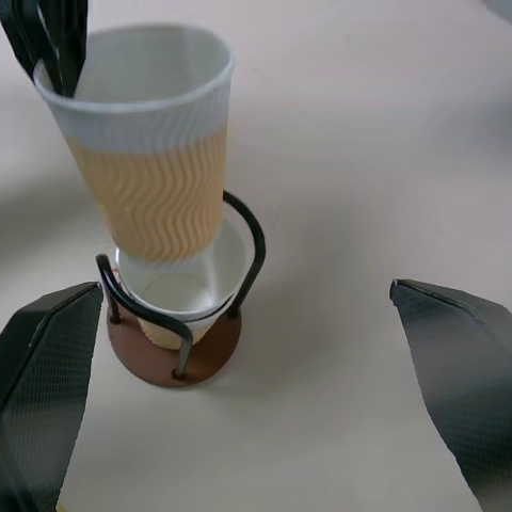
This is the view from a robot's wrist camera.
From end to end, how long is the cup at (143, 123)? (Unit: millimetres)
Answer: ~99 millimetres
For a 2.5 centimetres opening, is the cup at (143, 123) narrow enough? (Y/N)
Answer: N
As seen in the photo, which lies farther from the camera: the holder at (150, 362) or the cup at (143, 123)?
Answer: the holder
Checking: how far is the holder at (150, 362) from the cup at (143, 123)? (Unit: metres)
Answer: ~0.210 metres
